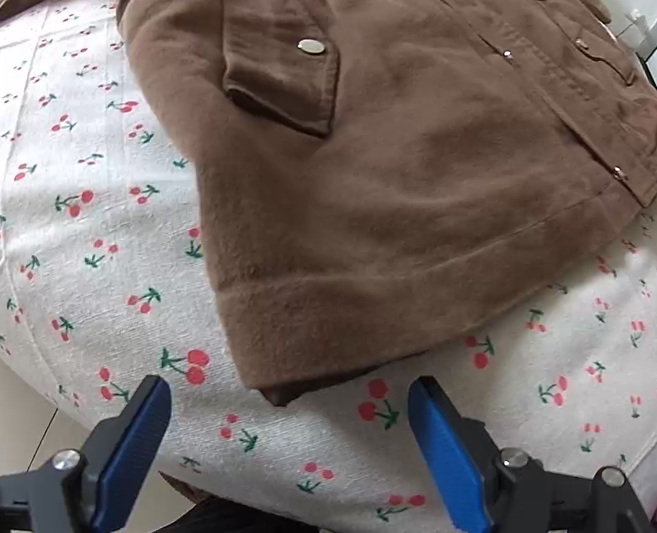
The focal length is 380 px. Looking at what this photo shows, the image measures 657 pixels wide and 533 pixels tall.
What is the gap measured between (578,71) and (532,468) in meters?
0.335

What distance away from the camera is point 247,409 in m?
0.122

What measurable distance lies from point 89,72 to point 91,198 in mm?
111

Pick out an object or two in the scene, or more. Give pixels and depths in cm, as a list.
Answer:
- cherry-print sheet (53, 240): 13.1 cm
- large brown jacket (397, 141): 16.1 cm

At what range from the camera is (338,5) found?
214mm

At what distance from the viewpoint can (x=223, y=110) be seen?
0.459 ft

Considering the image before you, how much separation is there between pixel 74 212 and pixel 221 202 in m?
0.076

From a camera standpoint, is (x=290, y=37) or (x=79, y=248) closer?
(x=79, y=248)

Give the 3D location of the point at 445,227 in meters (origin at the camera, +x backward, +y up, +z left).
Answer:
(-0.144, 0.015, -0.045)

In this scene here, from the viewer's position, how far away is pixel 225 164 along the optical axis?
4.87 inches

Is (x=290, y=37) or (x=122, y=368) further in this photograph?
(x=290, y=37)

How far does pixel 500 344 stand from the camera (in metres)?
0.138

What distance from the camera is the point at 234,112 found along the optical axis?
14.4 centimetres

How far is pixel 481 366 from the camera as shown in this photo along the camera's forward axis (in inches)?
5.28

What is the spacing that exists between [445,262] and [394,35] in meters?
0.150

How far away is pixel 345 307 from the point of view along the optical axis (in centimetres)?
11.6

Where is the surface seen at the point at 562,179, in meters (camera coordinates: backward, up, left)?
(-0.171, 0.046, -0.124)

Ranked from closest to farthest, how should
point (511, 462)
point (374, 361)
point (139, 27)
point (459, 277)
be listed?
point (511, 462)
point (374, 361)
point (459, 277)
point (139, 27)
